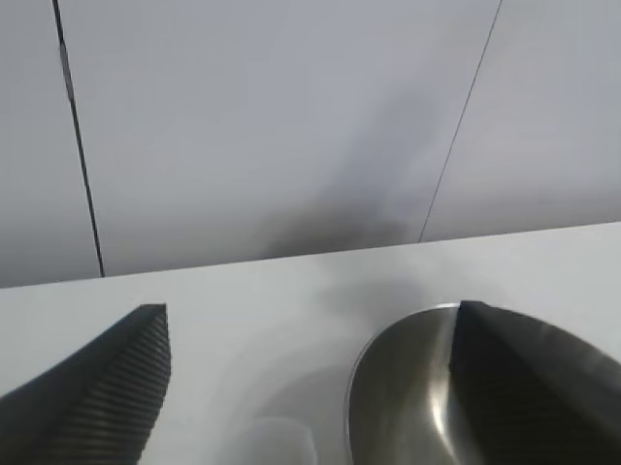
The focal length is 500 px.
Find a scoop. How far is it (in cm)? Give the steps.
Pixel: (277, 441)
Endpoints: (231, 440), (312, 440)
Apparent span = 312 − 231 = 81 px
Physical span ≈ 5.7 cm
Depth = focal length × physical span / apparent span = 500 × 5.7 / 81 = 35.2 cm
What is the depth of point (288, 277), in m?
0.491
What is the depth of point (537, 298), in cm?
50.3
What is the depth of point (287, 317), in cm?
44.9
